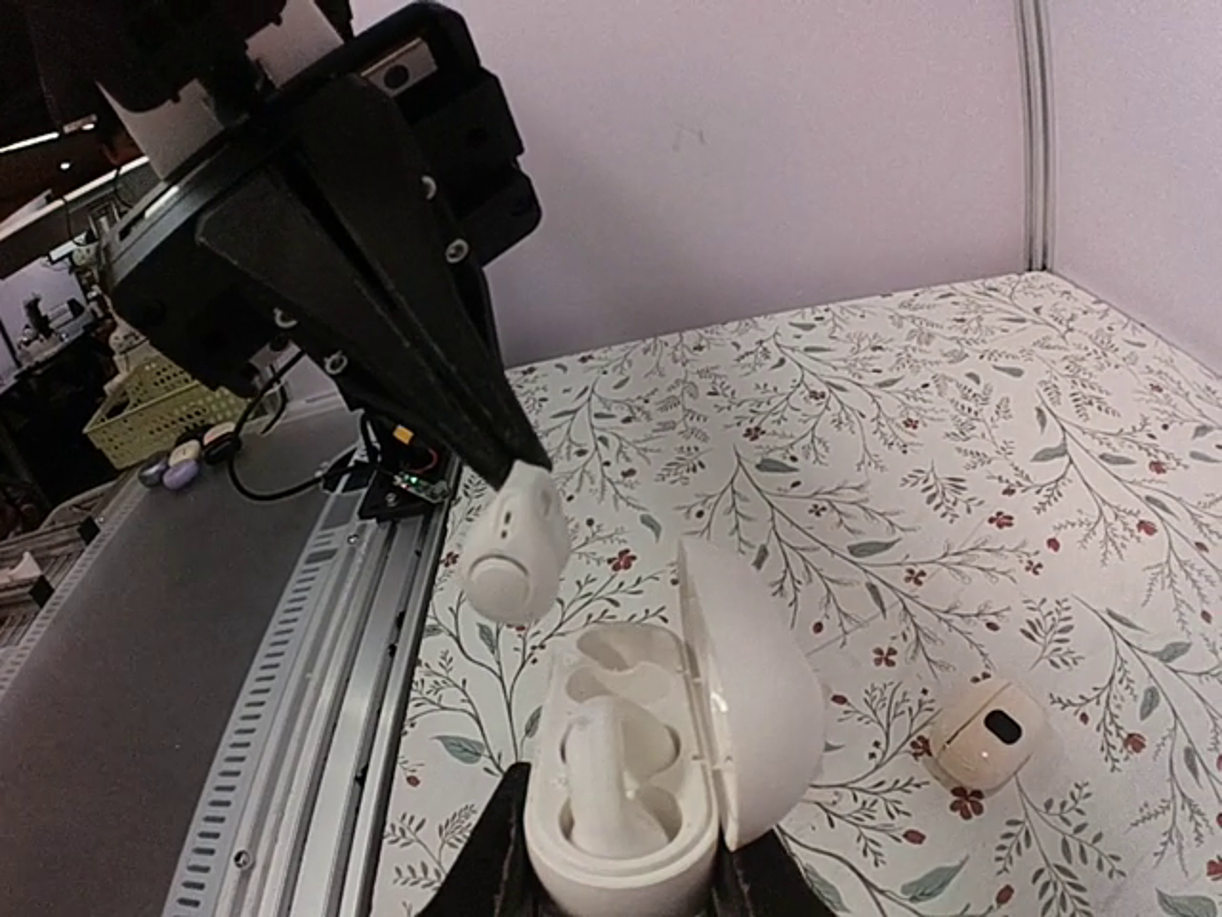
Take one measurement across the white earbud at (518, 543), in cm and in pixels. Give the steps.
Physical span: about 2.5 cm
Opposite edges: (493, 620), (543, 471)
Span in pixels = sqrt((543 - 493)^2 + (620 - 471)^2) = 157 px
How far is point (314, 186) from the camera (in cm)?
10.8
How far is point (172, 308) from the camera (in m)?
0.113
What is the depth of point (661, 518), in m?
0.445
